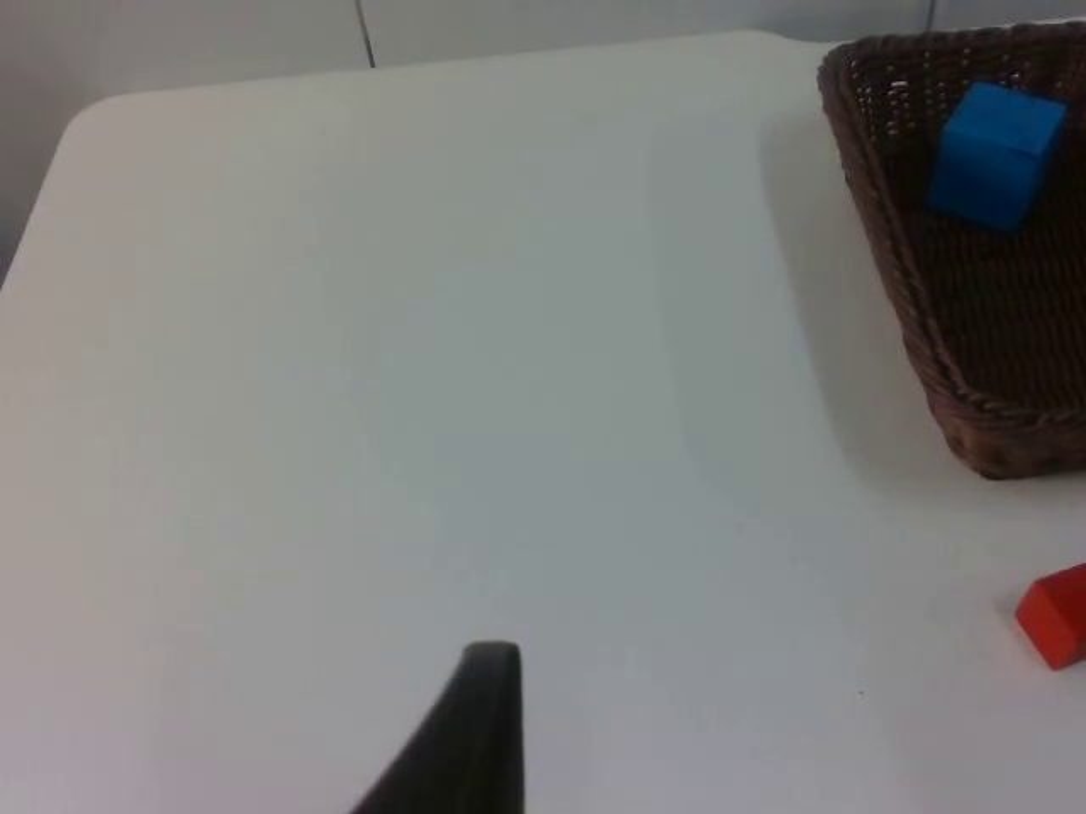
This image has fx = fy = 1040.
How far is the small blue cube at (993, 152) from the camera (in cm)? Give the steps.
Physical size ≈ 6.8 cm
Opposite edges: (972, 221), (1013, 92)
Size in the image = √((1013 - 972)² + (221 - 92)²) = 135 px
Distance = focal length × physical size / size in the image = 1040 × 6.8 / 135 = 52.4 cm
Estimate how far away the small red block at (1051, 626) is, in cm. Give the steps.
Physical size ≈ 3.7 cm
Opposite edges: (1051, 575), (1051, 667)
Size in the image = 667 - 575 = 92 px
Distance = focal length × physical size / size in the image = 1040 × 3.7 / 92 = 41.8 cm
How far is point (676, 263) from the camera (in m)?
0.590
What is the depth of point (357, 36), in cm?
72.1
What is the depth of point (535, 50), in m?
0.739
